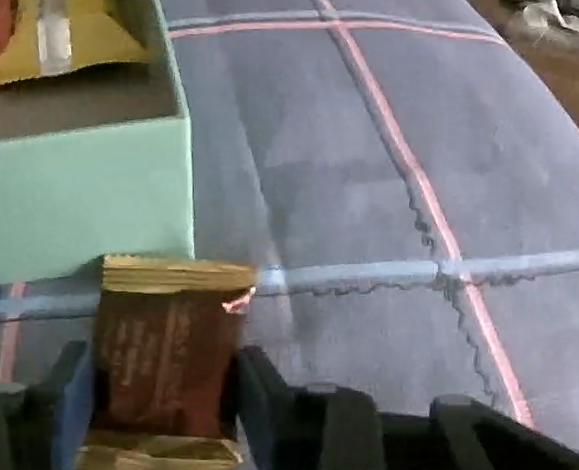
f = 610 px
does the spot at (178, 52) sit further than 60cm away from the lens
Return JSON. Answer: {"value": false}
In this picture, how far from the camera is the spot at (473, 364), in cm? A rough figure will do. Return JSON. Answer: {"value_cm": 19}
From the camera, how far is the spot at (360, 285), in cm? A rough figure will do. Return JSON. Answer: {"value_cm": 20}
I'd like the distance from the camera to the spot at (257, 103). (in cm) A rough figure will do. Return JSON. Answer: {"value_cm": 27}
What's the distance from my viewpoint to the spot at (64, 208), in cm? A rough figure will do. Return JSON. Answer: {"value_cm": 17}
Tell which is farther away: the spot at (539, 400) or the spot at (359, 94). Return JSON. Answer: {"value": "spot at (359, 94)"}
